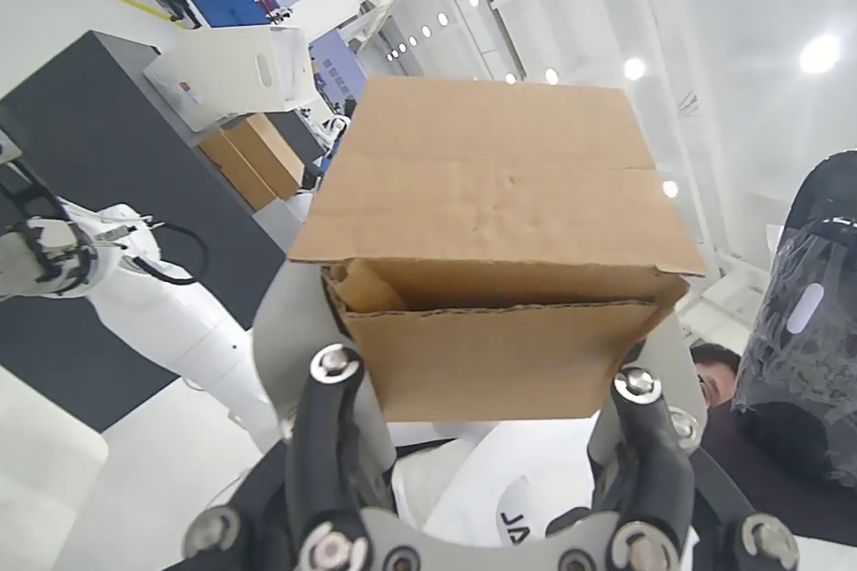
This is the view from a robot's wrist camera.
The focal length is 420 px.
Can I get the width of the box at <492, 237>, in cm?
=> Close to 8.3cm.
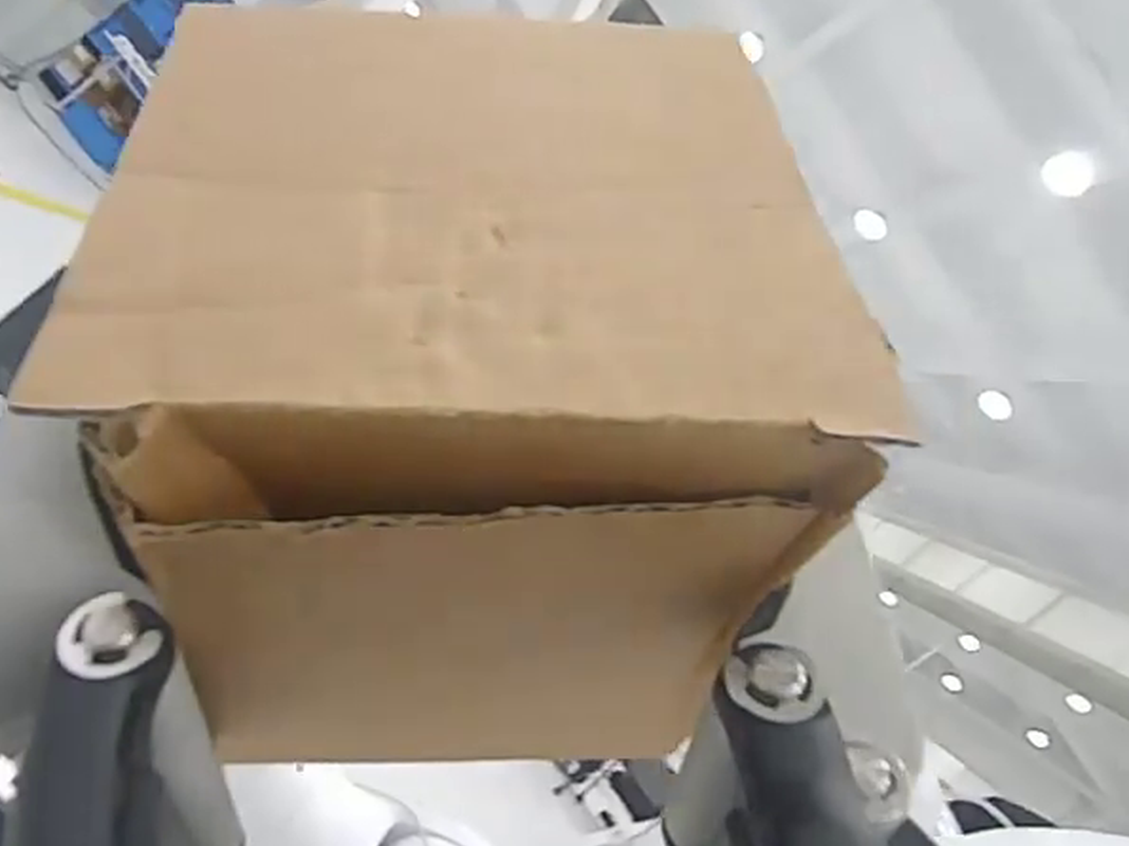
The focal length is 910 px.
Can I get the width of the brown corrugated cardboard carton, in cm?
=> Close to 8.4cm.
